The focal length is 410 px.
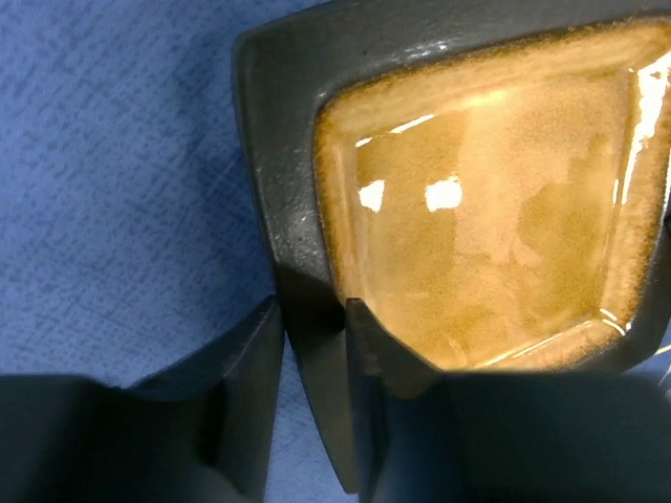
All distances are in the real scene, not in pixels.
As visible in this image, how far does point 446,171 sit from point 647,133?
9.8 centimetres

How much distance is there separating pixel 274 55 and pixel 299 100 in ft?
0.04

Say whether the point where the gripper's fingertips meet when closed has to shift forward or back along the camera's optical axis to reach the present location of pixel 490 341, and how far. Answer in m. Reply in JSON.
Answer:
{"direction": "forward", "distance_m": 0.047}

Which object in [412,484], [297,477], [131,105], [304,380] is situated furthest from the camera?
[297,477]

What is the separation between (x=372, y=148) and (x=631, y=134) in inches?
4.75

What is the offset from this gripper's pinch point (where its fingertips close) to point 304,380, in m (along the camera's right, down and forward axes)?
(-0.005, 0.029, 0.005)

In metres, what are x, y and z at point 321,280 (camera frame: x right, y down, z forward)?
(-0.003, 0.007, 0.140)

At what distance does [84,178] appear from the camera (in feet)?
0.37

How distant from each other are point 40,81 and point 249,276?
0.08 metres

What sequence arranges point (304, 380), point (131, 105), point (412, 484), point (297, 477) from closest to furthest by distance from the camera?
point (412, 484), point (131, 105), point (304, 380), point (297, 477)

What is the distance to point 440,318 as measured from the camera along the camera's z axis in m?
0.18

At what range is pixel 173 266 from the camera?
0.435 ft

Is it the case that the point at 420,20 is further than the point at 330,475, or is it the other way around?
the point at 330,475

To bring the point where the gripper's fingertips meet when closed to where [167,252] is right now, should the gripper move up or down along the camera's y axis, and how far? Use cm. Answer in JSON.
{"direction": "up", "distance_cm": 1.9}

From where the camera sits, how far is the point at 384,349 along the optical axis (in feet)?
0.30

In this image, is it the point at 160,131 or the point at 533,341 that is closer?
the point at 160,131

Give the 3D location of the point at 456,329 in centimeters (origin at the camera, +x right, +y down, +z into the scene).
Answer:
(5.7, 3.2, 18.5)

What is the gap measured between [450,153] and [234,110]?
0.07 m

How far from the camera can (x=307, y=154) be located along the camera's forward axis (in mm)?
121

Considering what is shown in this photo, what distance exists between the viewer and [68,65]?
0.10m

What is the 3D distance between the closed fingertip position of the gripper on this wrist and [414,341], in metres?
0.06

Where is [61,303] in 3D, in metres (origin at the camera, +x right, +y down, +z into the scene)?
(-0.083, 0.014, 0.124)

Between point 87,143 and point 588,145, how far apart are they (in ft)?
0.59

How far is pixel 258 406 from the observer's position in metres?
0.09

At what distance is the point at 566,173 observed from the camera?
0.17 metres

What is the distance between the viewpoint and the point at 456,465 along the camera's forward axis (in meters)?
0.03

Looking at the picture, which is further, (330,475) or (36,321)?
(330,475)
